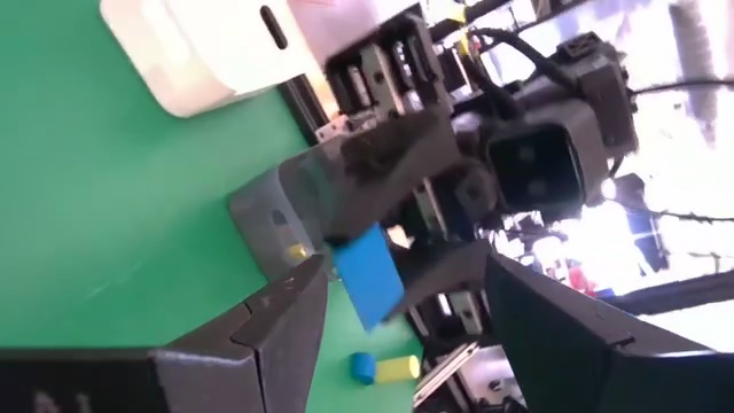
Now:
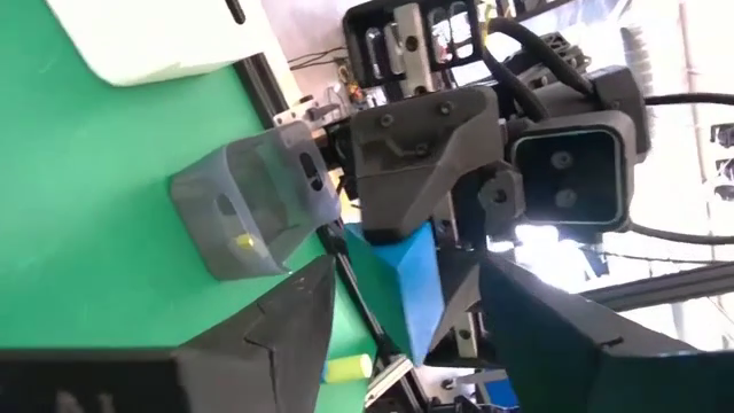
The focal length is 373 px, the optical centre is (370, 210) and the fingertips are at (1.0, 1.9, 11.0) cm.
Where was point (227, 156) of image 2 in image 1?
[280, 175]
